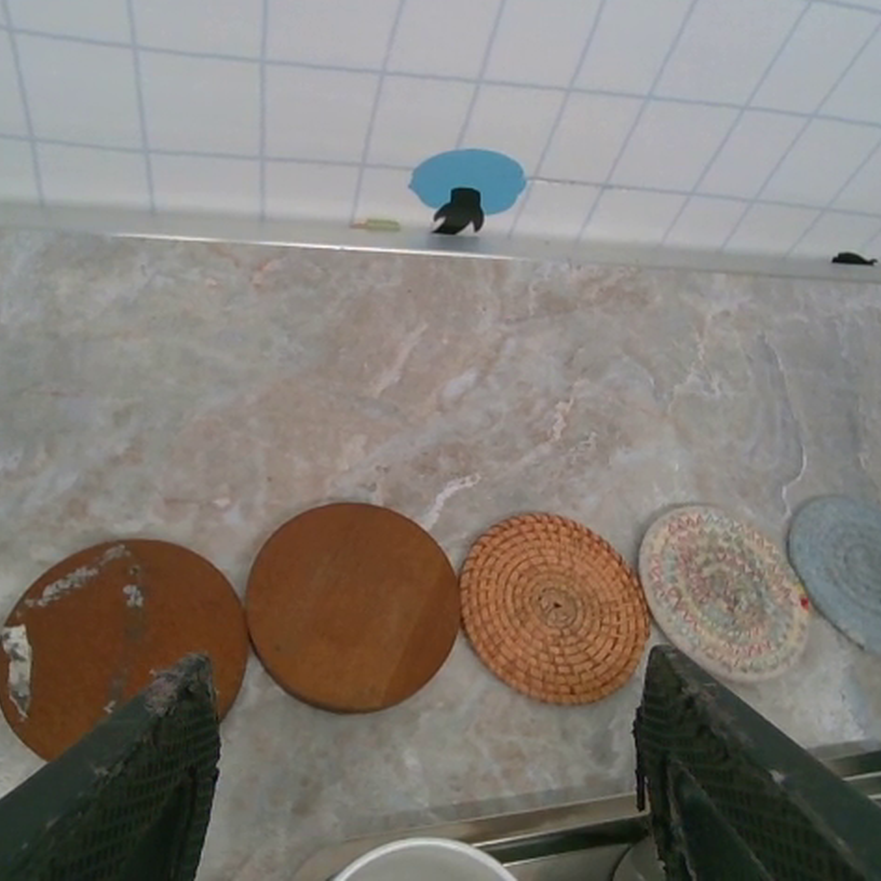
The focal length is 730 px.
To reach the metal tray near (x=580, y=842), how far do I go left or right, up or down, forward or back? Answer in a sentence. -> For the jaws to reach the metal tray near (x=580, y=842), they need to travel 7.2 centimetres right, 24.4 centimetres down and 14.0 centimetres forward.
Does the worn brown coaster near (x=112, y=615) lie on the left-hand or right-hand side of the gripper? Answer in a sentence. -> With respect to the fingers, the worn brown coaster near (x=112, y=615) is located on the left.
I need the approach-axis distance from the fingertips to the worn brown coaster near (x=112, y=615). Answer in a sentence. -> Projected onto the approach axis, the distance from the fingertips to the worn brown coaster near (x=112, y=615) comes to 19.3 centimetres.
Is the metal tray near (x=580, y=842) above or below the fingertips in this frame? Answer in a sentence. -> The metal tray near (x=580, y=842) appears below the fingertips in the frame.
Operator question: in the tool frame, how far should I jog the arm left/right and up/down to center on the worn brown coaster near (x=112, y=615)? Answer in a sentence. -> In the gripper frame, pointing the fingers straight at the worn brown coaster near (x=112, y=615) calls for a shift of 14.5 centimetres left and 15.7 centimetres down.
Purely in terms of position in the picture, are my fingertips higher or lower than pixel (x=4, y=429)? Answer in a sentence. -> The fingertips are lower in the picture.
